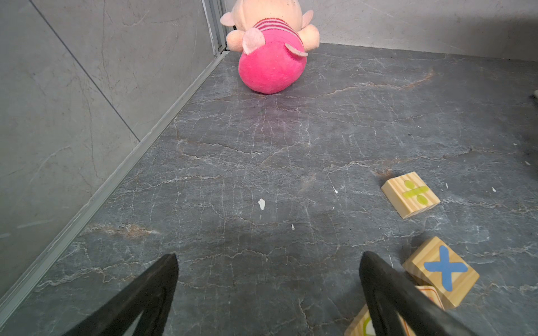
In reality, the block @ [408, 193] is 1.3 inches wide.
